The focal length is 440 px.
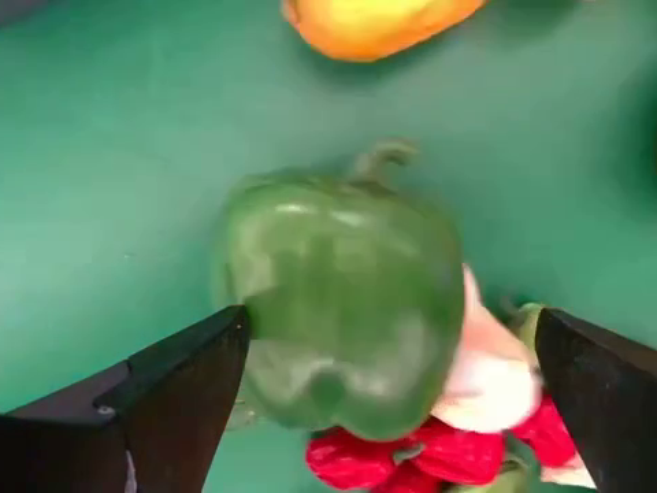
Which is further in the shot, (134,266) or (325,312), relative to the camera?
(134,266)

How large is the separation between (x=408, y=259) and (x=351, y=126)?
74 mm

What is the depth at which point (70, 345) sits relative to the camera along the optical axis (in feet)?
0.60

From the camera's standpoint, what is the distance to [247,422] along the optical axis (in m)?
0.19

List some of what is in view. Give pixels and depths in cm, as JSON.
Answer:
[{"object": "green pepper", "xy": [346, 315], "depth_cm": 12.1}, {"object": "garlic bulb", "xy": [483, 384], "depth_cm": 14.7}]

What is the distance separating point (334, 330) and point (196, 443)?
0.164ft

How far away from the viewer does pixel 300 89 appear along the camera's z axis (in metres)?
0.17

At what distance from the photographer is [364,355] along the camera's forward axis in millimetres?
123

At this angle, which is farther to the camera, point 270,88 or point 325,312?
point 270,88

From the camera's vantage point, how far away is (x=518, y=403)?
0.482 feet

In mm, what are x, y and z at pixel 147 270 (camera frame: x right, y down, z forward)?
(-73, 10, 179)

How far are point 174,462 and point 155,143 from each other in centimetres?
13.0

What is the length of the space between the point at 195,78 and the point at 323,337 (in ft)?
0.36

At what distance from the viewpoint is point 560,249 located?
181mm

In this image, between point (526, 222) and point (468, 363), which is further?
point (526, 222)

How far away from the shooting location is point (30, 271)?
17.8cm

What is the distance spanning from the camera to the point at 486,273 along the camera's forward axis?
0.18m

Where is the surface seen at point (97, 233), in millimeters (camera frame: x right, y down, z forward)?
(-91, -5, 176)
